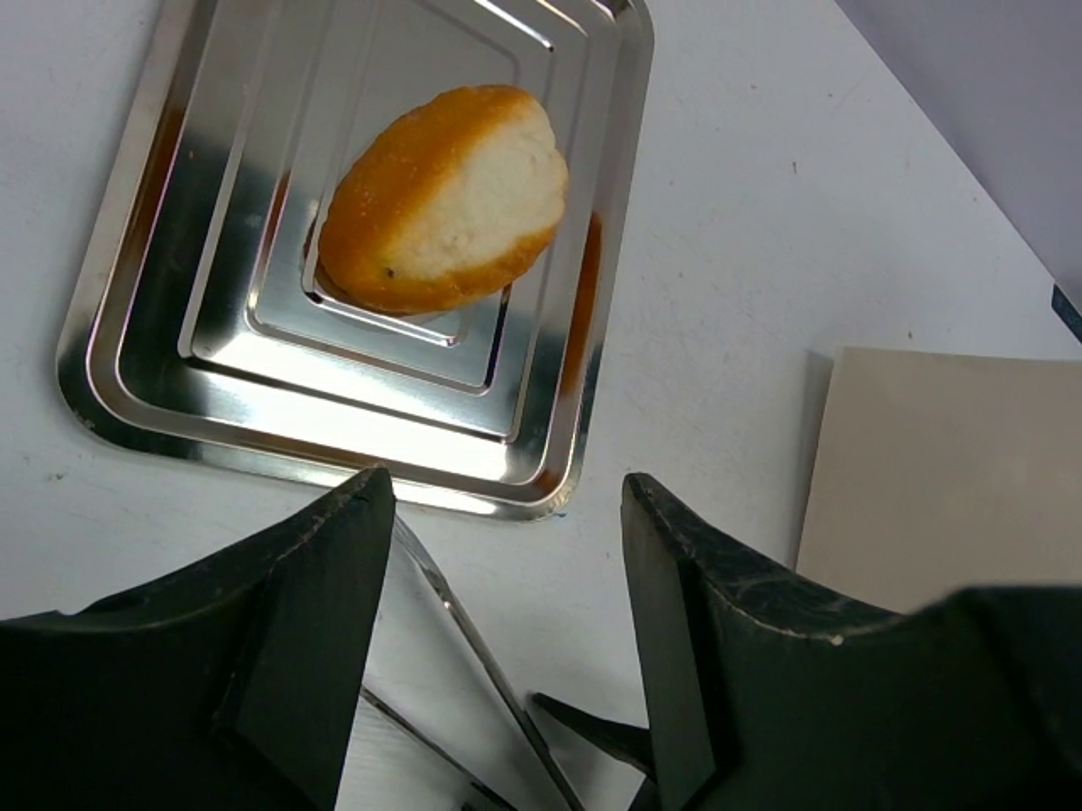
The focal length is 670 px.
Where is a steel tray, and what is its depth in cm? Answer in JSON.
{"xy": [212, 350], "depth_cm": 29.8}
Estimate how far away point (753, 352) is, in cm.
49.1
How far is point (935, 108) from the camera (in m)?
0.641
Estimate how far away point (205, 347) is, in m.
0.296
